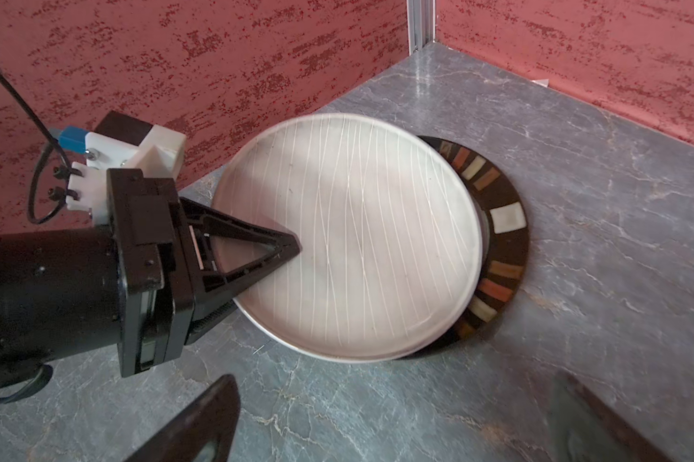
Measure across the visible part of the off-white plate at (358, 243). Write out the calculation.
Real size ≈ 19.0 cm
Opposite edges: (323, 114), (382, 360)
Size in pixels = √((382 − 323)² + (360 − 114)²) = 253 px
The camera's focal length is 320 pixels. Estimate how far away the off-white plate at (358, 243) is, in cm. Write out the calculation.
Distance from the camera = focal length × real size / size in pixels = 320 × 19.0 / 253 = 24.0 cm
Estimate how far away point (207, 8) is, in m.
0.356
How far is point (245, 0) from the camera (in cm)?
37.6
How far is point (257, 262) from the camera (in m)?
0.198
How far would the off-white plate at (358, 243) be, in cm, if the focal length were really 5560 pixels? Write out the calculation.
Distance from the camera = focal length × real size / size in pixels = 5560 × 19.0 / 253 = 417.5 cm
